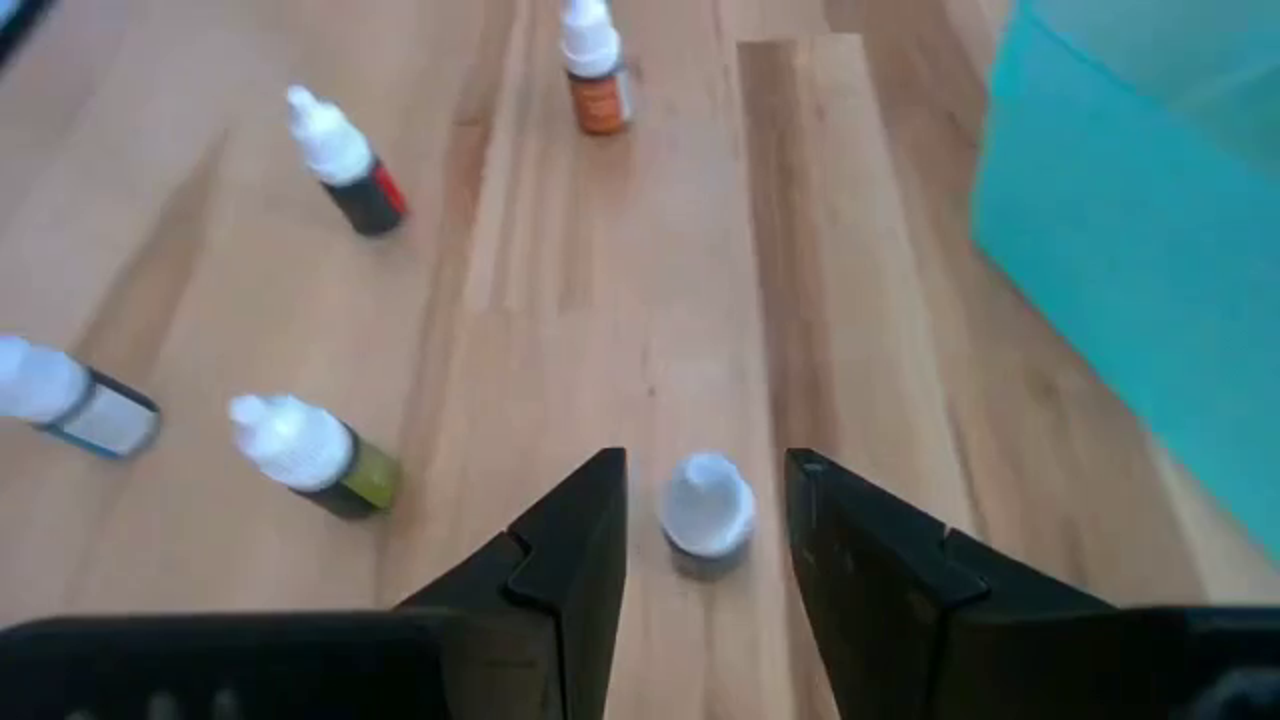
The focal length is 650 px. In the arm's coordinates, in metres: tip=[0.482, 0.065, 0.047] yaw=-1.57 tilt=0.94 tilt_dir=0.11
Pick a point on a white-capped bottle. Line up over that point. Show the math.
White-capped bottle: at (705, 507)
Spot straight below the gripper: (719, 519)
Error right in the image ≈ -0.002 m
Error up in the image ≈ 0.003 m
Image right, in the arm's axes = (cos(yaw), sin(yaw)) = (cos(-1.57), sin(-1.57)) = (0.001, -1.000)
Image up, in the arm's axes = (-sin(yaw), cos(yaw)) = (1.000, 0.001)
Move = error right × image right + error up × image up = -0.002 × (0.001, -1.000) + 0.003 × (1.000, 0.001) = (0.003, 0.002) m
Target = tip + move = (0.482, 0.065) + (0.003, 0.002) = (0.485, 0.067) m
Length of the move = √(0.003² + 0.002²) = 0.004 m
Lined up to begin with (within 0.02 m)? 0.004 < 0.02, so yes
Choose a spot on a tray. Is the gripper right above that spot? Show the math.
Tray: at (1121, 223)
Spot straight below the gripper: (719, 519)
Error right in the image ≈ 0.088 m
Error up in the image ≈ 0.055 m
Image right, in the arm's axes = (cos(yaw), sin(yaw)) = (cos(-1.57), sin(-1.57)) = (0.001, -1.000)
Image up, in the arm's axes = (-sin(yaw), cos(yaw)) = (1.000, 0.001)
Move = error right × image right + error up × image up = 0.088 × (0.001, -1.000) + 0.055 × (1.000, 0.001) = (0.055, -0.088) m
Target = tip + move = (0.482, 0.065) + (0.055, -0.088) = (0.537, -0.023) m
Length of the move = √(0.055² + (-0.088)²) = 0.104 m
Lined up (within 0.02 m)? 0.104 ≥ 0.02, so no
